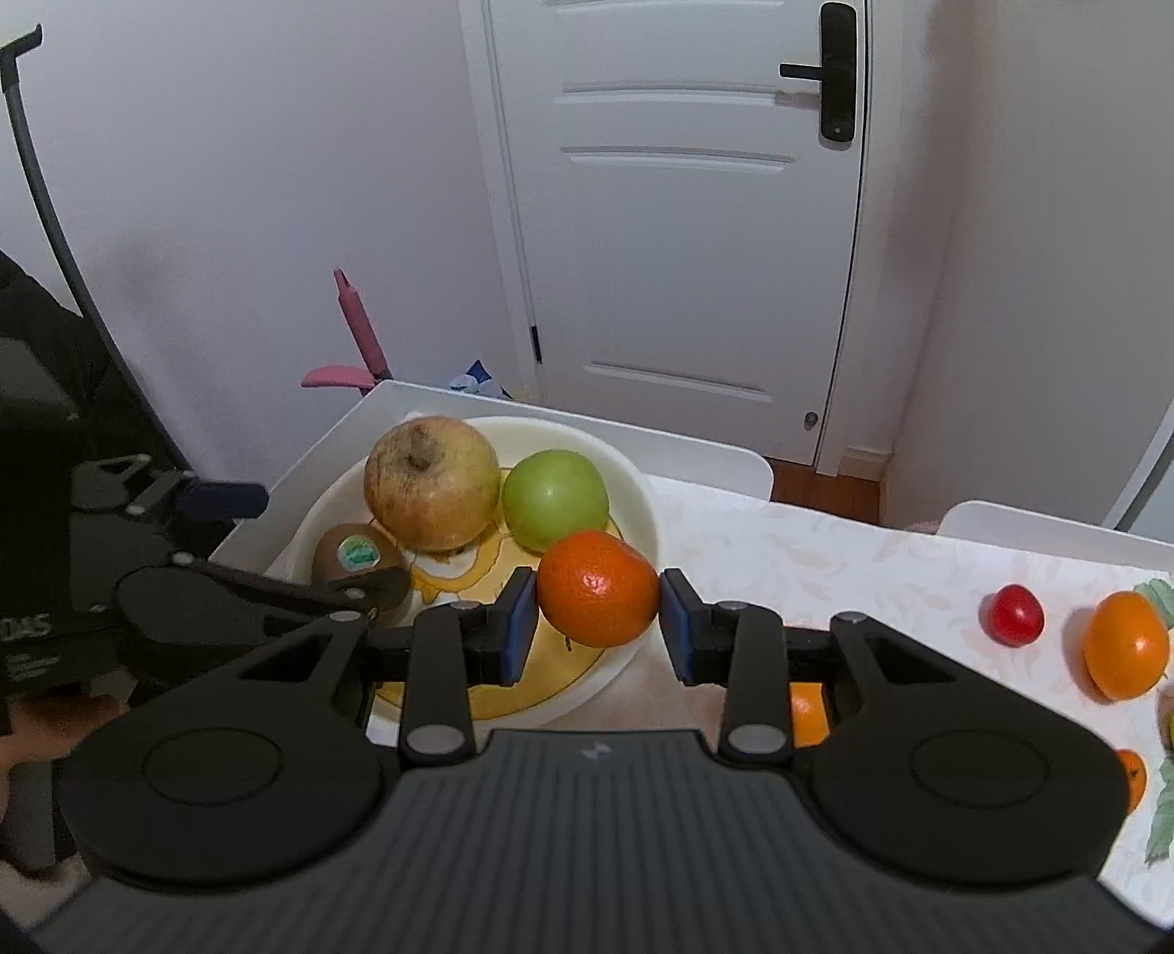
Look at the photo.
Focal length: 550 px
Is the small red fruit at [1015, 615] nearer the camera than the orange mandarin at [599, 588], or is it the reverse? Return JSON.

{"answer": "orange mandarin"}

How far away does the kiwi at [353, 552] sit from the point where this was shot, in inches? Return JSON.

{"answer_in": 9.7}

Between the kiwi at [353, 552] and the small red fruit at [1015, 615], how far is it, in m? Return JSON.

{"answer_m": 0.333}

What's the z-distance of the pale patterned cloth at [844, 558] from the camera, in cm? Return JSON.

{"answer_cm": 26.8}

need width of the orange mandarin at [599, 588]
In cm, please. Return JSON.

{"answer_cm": 3.2}

